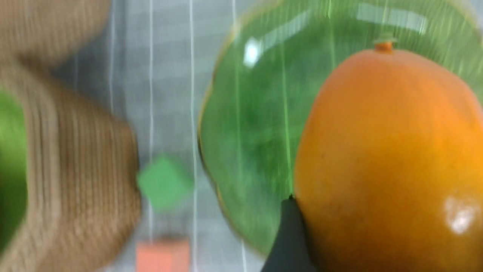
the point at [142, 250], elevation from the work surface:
3.7 cm
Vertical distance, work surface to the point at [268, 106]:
0.0 cm
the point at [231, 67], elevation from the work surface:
2.9 cm
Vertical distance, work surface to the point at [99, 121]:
6.2 cm
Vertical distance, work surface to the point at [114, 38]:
0.0 cm
